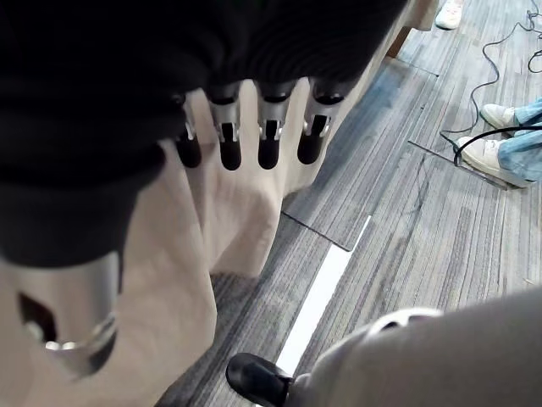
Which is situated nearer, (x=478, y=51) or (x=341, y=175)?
(x=341, y=175)

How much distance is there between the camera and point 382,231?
66.0 cm

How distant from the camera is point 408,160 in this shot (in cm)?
79.7

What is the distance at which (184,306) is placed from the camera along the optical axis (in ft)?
0.625

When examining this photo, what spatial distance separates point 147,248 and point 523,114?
118.2 cm

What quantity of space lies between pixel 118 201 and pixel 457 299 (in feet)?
2.352

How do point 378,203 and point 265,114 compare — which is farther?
point 378,203

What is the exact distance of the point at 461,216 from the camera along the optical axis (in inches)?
27.83

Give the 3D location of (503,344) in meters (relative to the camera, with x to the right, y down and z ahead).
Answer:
(0.074, 0.039, 0.082)

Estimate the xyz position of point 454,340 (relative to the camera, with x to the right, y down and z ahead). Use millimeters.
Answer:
(69, 44, 97)

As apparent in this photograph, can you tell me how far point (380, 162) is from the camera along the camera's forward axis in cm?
78.4

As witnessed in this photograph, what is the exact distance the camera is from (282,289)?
1.864 feet

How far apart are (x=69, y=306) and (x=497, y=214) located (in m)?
0.946

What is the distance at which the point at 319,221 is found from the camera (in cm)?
65.9

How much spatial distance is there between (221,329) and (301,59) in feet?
1.755

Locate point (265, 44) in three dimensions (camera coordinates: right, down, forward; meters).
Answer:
(0.000, -0.043, 0.065)

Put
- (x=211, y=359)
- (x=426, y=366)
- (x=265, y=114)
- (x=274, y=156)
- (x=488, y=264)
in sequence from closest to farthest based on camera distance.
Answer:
(x=426, y=366), (x=265, y=114), (x=274, y=156), (x=211, y=359), (x=488, y=264)

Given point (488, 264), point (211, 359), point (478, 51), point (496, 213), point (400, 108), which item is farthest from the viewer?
point (478, 51)

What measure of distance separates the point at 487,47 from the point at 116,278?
1.780 meters

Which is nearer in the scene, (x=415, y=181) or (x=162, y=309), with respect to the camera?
(x=162, y=309)

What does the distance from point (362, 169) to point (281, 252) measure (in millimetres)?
360

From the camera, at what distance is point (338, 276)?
589mm

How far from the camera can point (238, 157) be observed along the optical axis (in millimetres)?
179
